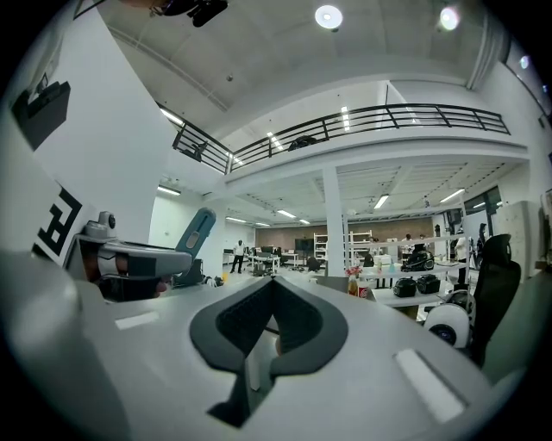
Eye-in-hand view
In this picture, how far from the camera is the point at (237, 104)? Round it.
about 131 in
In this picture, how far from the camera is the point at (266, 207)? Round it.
about 179 in
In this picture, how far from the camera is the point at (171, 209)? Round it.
about 113 in
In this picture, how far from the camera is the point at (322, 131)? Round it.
about 91 in
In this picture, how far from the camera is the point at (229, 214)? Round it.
about 212 in
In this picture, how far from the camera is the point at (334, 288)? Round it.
about 42 in
